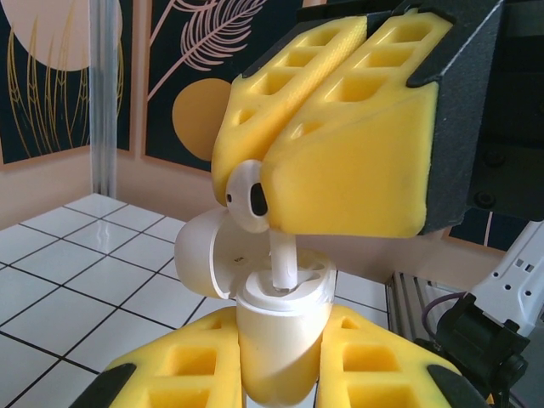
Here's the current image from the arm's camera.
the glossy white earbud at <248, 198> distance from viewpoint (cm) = 6.7
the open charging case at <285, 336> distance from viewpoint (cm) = 7.1
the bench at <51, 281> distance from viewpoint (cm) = 50.8
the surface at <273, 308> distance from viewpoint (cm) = 7.1
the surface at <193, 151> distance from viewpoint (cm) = 76.9
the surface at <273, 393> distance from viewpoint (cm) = 7.6
